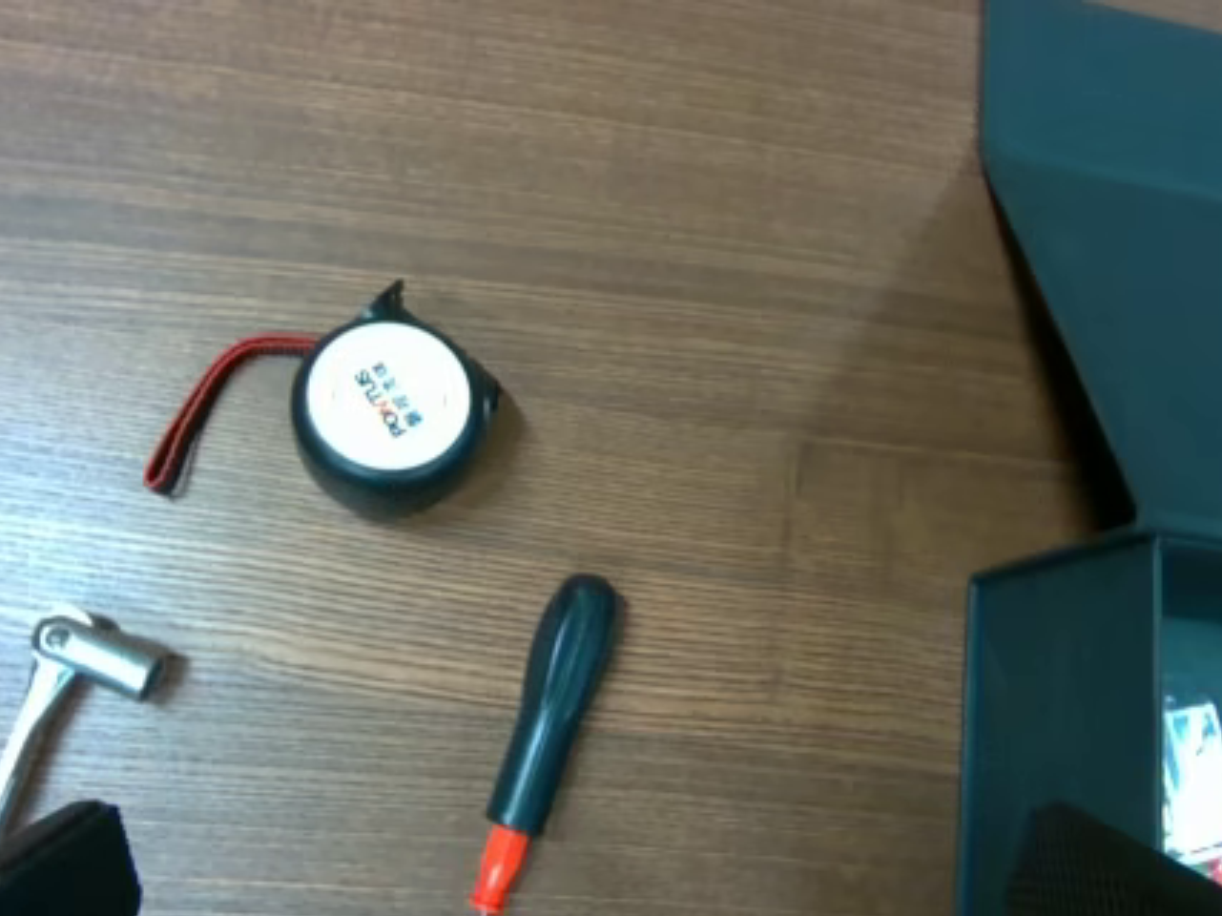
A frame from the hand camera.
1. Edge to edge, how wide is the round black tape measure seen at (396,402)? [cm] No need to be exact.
approx. 5 centimetres
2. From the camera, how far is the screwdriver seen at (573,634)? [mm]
approx. 269 millimetres
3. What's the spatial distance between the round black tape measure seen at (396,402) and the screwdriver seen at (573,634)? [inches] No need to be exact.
approx. 3 inches
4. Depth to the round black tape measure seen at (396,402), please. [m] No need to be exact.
approx. 0.26 metres
